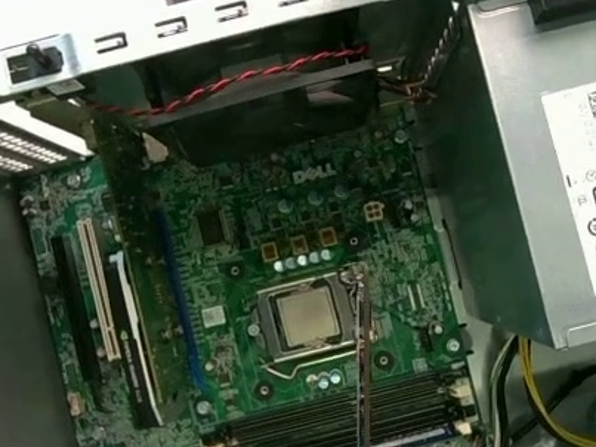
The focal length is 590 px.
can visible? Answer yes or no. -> No
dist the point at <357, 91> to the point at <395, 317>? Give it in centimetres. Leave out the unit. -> 14.9
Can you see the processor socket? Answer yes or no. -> Yes
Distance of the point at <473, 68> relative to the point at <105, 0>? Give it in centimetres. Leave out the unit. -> 27.0
